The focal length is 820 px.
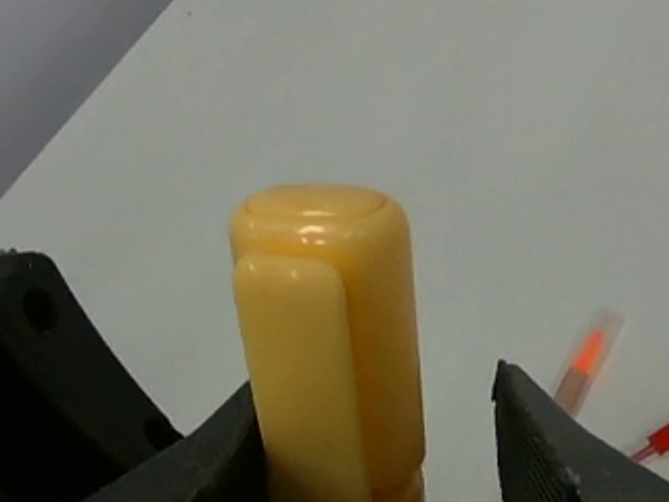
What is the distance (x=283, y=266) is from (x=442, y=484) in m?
0.327

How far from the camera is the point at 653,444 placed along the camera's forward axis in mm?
368

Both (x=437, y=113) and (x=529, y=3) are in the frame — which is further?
(x=529, y=3)

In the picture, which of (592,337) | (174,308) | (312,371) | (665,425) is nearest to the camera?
(312,371)

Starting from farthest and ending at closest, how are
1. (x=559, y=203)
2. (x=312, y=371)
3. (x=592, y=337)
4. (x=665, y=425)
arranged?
(x=559, y=203)
(x=592, y=337)
(x=665, y=425)
(x=312, y=371)

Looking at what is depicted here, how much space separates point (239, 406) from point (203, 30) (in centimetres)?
61.5

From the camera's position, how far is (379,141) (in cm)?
55.2

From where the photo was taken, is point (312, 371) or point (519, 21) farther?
point (519, 21)

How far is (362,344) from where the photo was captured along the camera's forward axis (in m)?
0.097

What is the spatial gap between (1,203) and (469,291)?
0.378 metres

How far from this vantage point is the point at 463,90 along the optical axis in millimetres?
556

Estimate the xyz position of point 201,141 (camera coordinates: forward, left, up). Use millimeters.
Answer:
(609, 96, 80)

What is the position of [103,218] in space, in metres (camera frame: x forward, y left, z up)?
(0.592, 0.162, 0.022)

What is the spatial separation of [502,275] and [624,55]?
0.188 metres

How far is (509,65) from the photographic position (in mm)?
557

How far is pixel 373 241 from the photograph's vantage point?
0.094 m

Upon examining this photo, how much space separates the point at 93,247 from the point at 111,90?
167 millimetres

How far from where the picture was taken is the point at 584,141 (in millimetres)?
496

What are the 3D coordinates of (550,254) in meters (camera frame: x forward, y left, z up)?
(0.455, -0.123, -0.002)

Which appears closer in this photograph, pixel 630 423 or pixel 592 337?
pixel 630 423

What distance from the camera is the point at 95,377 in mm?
149

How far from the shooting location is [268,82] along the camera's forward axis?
2.055 feet

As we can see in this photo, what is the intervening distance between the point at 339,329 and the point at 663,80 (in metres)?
0.474
